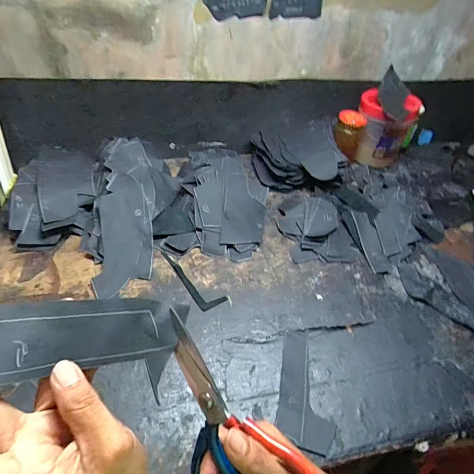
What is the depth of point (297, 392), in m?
0.40
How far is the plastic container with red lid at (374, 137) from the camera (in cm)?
76.5
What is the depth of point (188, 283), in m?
0.50
